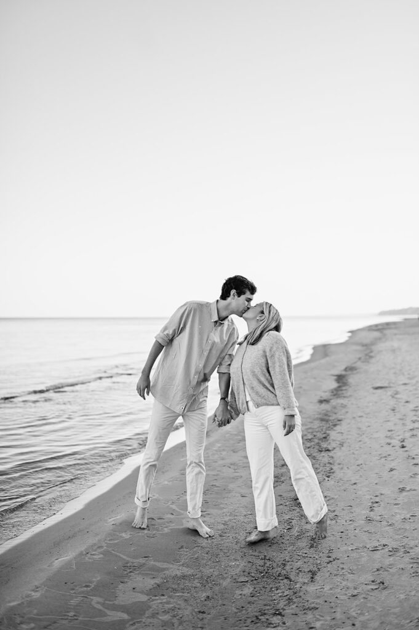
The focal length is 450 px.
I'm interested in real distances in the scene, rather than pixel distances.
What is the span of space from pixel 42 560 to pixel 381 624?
8.47 ft

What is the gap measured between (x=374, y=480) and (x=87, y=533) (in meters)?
3.02

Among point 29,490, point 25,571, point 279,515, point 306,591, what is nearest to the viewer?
point 306,591

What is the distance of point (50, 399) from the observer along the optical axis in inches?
480

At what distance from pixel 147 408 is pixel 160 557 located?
7479 millimetres

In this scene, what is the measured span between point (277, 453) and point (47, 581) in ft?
12.0

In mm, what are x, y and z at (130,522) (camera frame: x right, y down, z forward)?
(-747, 1954, 4242)

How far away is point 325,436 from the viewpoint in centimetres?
705

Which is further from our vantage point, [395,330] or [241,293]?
[395,330]

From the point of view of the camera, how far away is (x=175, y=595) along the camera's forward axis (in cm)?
301

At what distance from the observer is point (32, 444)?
7621 mm

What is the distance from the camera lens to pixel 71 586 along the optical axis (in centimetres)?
315

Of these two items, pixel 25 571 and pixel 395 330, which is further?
pixel 395 330

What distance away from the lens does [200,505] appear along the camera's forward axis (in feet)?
13.0

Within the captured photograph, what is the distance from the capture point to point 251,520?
166 inches

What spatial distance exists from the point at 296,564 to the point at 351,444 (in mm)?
3414

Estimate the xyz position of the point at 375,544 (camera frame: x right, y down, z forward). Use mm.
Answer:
(1287, 1776, 3492)

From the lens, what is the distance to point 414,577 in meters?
2.94

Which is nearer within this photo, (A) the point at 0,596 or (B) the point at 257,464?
(A) the point at 0,596

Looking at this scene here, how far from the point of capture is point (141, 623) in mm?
2719

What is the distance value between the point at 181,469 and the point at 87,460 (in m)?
1.65

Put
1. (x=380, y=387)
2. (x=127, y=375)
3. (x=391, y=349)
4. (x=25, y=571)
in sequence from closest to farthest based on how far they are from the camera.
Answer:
(x=25, y=571) → (x=380, y=387) → (x=127, y=375) → (x=391, y=349)

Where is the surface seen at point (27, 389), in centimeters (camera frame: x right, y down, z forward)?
(-563, 231, 1395)
